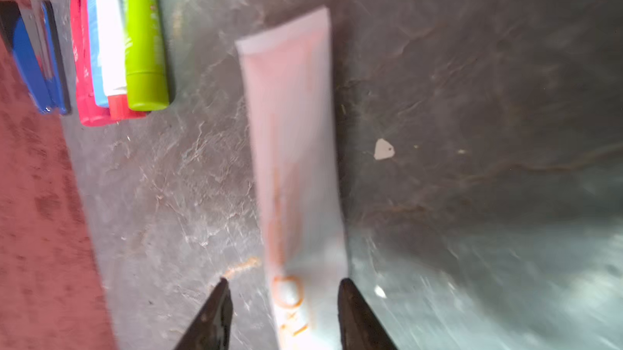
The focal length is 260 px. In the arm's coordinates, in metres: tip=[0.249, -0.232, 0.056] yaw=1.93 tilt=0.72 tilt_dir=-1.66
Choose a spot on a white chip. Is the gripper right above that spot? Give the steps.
White chip: at (383, 149)
Spot straight below the gripper: (330, 249)
Error right in the image ~ 0.018 m
Error up in the image ~ 0.046 m
Image right, in the arm's axes = (cos(yaw), sin(yaw)) = (cos(1.93), sin(1.93)) = (-0.352, 0.936)
Image up, in the arm's axes = (-sin(yaw), cos(yaw)) = (-0.936, -0.352)
Move = error right * image right + error up * image up = 0.018 * (-0.352, 0.936) + 0.046 * (-0.936, -0.352) = (-0.049, 0.001) m
Goal = tip + move = (0.249, -0.232) + (-0.049, 0.001) = (0.200, -0.231) m
Distance to move = sqrt((-0.049)**2 + 0.001**2) = 0.049 m
Lined up (within 0.02 m)? 0.049 >= 0.02, so no
